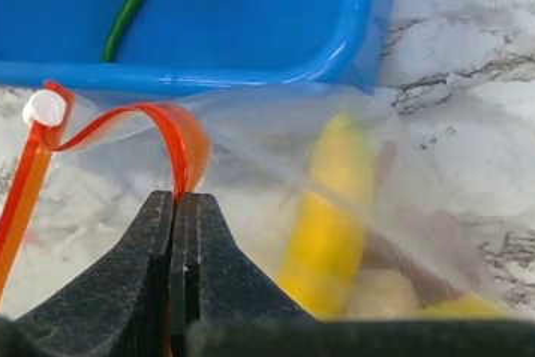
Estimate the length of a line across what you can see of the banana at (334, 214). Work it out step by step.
True span: about 3.3 cm
Endpoints: (300, 205), (361, 222)
Span in the image = sqrt((361 - 300)^2 + (222 - 205)^2) = 63 px
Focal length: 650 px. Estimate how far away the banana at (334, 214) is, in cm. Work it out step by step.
Distance = focal length * true span / span in the image = 650 * 3.3 / 63 = 34.0 cm
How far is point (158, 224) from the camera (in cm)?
12.0
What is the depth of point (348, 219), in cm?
32.6
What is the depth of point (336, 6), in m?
0.481
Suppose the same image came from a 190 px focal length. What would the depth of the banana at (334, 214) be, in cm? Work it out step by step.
Distance = focal length * true span / span in the image = 190 * 3.3 / 63 = 10.0 cm
